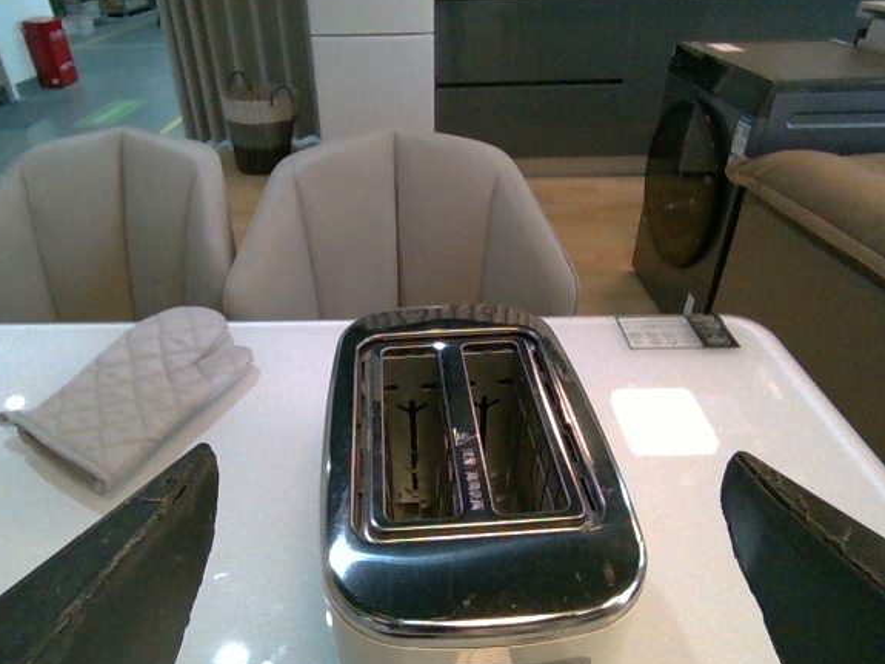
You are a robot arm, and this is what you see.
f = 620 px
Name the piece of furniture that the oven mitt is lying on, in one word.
Table
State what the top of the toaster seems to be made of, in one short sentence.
It seems to be made of shiny, polished metal.
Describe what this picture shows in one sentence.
A two-slot toaster with a shiny top stands on a glossy white table beside a quilted oven mitt, with two padded chairs and a dark front-loading washing machine behind.
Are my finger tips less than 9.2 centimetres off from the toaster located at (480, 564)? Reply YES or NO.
NO
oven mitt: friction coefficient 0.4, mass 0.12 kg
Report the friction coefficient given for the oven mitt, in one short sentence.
The oven mitt's friction coefficient is 0.4.
